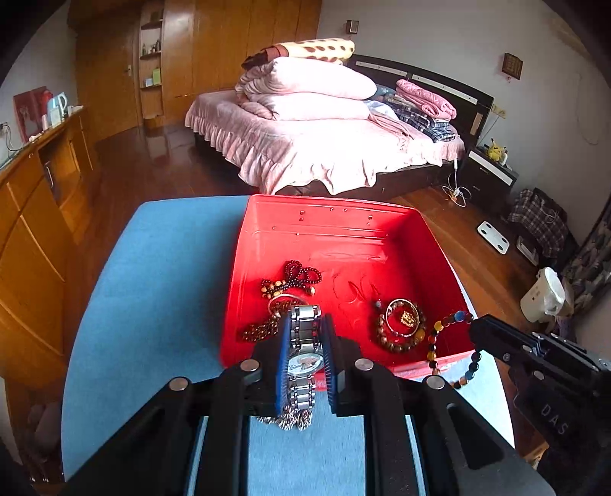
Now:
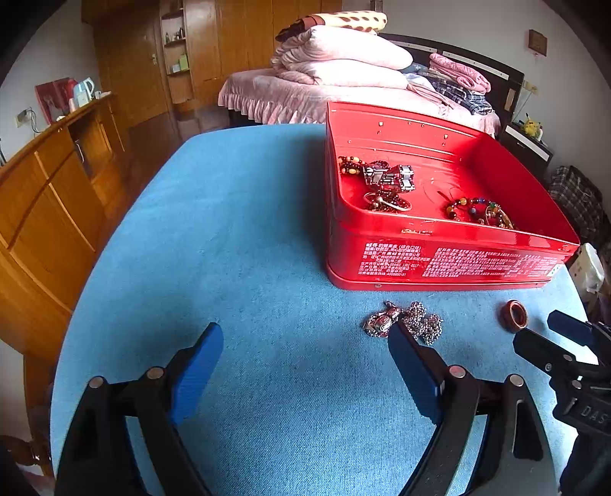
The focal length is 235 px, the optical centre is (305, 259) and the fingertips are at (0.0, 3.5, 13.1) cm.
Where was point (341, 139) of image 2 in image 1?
[265, 226]
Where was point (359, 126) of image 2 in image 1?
[281, 215]
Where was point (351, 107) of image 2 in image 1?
[273, 199]
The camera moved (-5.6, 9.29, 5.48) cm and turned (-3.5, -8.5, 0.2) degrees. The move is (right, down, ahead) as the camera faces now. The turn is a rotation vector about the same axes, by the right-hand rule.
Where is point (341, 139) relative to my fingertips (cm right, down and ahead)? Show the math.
In image 1: (265, 226)
Lens distortion: too large to triangulate
Estimated depth: about 28.3 cm
Right of the camera: about 4.8 cm
Down from the camera: about -16.2 cm
From the fingertips = (right, down, depth) - fingertips = (4.8, -16.2, 28.3) - (0.0, 3.5, 13.1) = (4.8, -19.7, 15.2) cm
Is that point where the fingertips would close? no
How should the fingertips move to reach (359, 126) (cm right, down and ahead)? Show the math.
In image 1: (281, 215)
Lens distortion: too large to triangulate
Estimated depth: about 26.7 cm
Right of the camera: about 7.0 cm
Down from the camera: about -17.5 cm
From the fingertips = (right, down, depth) - fingertips = (7.0, -17.5, 26.7) - (0.0, 3.5, 13.1) = (7.0, -21.0, 13.6) cm
Is that point where the fingertips would close? no
